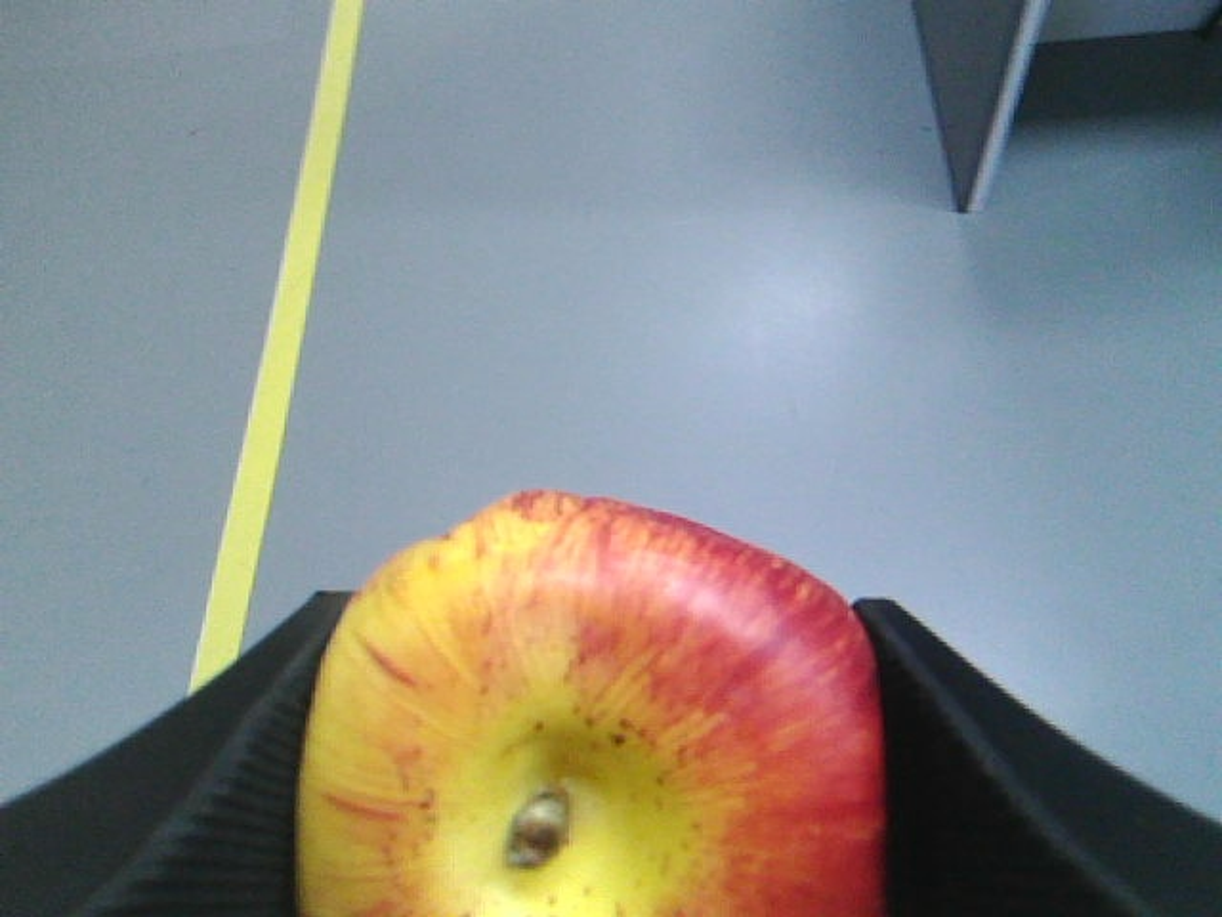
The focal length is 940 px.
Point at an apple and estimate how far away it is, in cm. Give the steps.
Location: (592, 707)
Edge pixels: (312, 703), (879, 703)
Span in pixels = 879 - 312 = 567 px
True span ≈ 5.9 cm
Distance from the camera = focal length · true span / span in pixels = 940 · 5.9 / 567 = 9.8 cm
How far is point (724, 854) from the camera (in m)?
0.091
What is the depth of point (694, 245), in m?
1.434
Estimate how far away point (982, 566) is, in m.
1.154
